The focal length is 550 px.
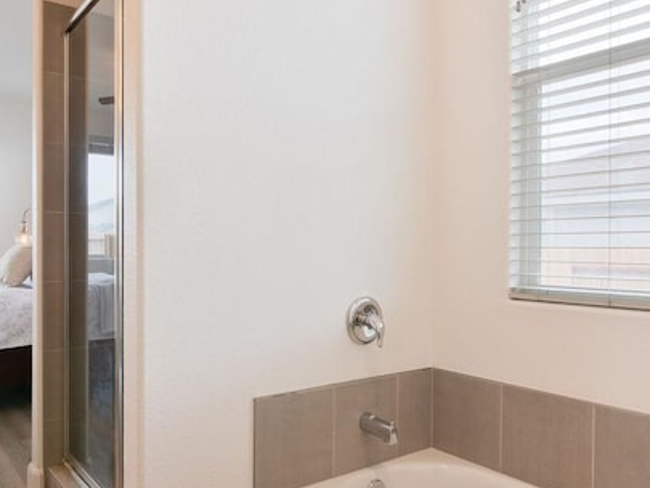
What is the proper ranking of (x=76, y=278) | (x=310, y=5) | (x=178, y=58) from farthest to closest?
1. (x=76, y=278)
2. (x=310, y=5)
3. (x=178, y=58)

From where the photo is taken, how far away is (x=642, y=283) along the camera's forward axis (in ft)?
4.85

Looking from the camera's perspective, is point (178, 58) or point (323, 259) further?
point (323, 259)

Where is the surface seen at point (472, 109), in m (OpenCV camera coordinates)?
(0.49, -0.44, 1.86)

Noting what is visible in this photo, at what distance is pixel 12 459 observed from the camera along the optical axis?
8.98 feet

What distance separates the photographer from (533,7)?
1.71 meters

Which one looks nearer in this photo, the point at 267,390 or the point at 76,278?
the point at 267,390

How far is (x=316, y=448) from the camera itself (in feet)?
5.39

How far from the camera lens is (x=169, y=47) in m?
1.38

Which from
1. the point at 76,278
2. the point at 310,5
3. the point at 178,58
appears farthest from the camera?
the point at 76,278

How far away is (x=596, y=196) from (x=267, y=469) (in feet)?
3.94

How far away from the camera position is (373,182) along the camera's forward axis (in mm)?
1803

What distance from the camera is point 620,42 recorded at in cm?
152

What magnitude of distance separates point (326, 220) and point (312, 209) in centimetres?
6

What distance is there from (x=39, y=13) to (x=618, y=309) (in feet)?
7.86

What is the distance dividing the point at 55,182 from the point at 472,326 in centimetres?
178

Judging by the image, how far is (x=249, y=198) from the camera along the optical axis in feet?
5.01

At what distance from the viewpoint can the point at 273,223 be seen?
1.57 meters

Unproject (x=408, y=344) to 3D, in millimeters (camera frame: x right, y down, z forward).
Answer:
(288, 349, 1912)

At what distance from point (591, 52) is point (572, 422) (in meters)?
1.05

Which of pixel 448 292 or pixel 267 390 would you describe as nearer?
pixel 267 390

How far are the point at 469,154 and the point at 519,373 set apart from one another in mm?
723

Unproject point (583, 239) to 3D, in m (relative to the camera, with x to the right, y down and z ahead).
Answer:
(0.74, -0.01, 1.61)
